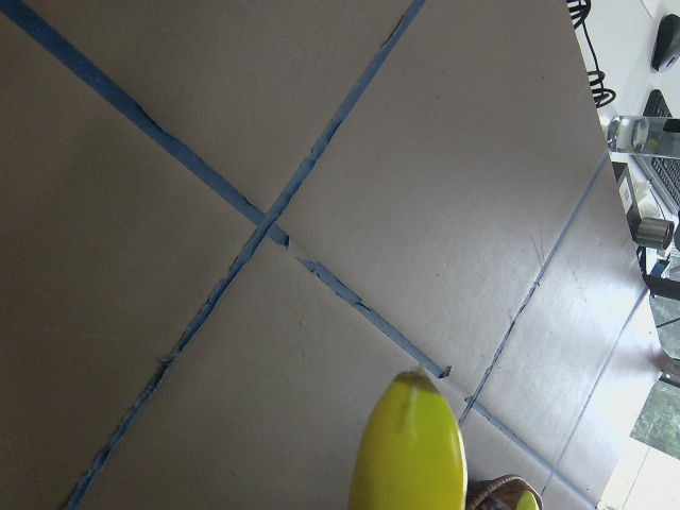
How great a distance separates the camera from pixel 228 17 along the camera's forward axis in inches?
11.39

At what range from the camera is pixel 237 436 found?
1.217ft

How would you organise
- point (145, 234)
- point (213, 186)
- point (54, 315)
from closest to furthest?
point (54, 315) < point (145, 234) < point (213, 186)

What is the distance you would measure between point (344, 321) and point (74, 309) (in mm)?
211

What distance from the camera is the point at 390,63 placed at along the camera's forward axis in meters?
0.381

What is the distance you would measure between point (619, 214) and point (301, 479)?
647 millimetres

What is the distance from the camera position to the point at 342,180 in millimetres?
378

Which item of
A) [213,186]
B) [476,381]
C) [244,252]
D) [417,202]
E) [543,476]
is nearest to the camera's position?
[213,186]

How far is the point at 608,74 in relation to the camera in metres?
0.852

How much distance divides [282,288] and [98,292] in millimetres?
128

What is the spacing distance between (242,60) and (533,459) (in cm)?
75.4

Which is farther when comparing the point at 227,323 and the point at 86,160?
the point at 227,323

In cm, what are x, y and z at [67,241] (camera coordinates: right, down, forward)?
(-14.4, -0.8, 26.1)

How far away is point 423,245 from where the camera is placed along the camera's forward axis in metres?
0.464

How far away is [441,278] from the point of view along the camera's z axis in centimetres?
49.7

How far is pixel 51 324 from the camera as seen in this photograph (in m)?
0.266

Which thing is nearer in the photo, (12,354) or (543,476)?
(12,354)

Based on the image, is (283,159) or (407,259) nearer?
(283,159)

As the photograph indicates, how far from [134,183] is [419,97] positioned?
244mm

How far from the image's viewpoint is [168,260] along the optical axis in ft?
0.987

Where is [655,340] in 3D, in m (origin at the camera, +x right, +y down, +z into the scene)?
(0.713, 0.188, 1.116)

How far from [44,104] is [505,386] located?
1.980 feet

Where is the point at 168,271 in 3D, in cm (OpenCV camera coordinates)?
(-10.5, 0.8, 30.3)
